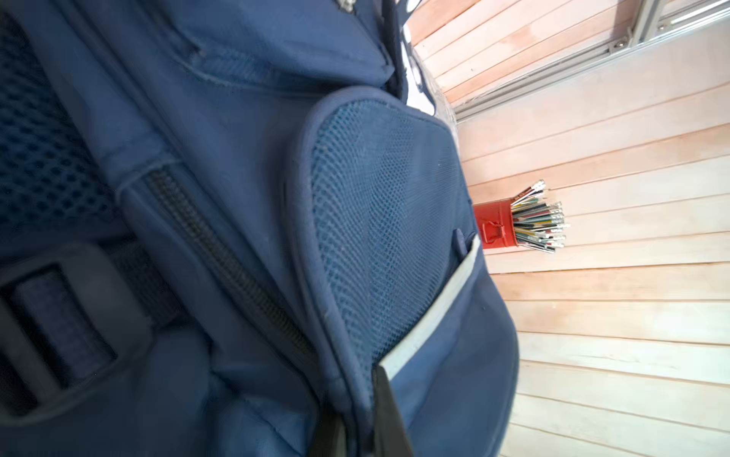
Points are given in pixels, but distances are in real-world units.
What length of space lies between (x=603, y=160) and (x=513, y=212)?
300 mm

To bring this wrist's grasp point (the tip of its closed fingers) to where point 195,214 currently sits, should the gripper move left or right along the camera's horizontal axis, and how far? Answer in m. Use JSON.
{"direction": "left", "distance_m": 0.046}

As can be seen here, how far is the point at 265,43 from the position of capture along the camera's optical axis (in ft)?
0.237

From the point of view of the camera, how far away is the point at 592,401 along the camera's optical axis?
0.563 metres

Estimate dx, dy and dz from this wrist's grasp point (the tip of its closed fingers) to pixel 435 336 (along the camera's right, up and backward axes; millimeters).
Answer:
(40, 3, -37)

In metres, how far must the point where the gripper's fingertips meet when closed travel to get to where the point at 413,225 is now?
0.071

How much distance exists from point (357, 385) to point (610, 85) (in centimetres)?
84.4

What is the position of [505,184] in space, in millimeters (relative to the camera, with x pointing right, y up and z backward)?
(400, 129, -689)

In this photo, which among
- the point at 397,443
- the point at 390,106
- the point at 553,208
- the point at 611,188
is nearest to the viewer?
the point at 397,443

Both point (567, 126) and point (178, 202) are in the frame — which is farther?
point (567, 126)

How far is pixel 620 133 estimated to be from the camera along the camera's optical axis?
0.566 m

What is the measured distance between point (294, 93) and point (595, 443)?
855 millimetres

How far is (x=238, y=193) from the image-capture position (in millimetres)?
71

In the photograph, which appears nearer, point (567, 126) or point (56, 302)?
point (56, 302)

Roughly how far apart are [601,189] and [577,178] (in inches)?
1.97

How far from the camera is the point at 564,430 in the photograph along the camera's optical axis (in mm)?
587

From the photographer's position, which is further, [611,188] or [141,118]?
[611,188]

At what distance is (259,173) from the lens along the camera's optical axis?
74mm

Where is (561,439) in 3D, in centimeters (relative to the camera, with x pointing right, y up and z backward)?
(47.1, -43.8, -58.8)

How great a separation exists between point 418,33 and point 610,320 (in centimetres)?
70.5

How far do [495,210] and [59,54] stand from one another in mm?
556

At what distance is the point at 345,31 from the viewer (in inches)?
3.93

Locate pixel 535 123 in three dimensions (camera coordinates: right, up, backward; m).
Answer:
(0.458, 0.270, -0.658)

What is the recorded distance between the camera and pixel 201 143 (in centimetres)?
6.8

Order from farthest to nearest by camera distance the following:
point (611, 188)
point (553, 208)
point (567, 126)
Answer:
point (567, 126) > point (611, 188) > point (553, 208)

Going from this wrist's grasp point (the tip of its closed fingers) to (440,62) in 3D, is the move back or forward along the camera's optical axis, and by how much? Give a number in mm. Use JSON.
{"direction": "forward", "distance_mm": 502}

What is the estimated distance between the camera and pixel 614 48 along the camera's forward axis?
55.7 cm
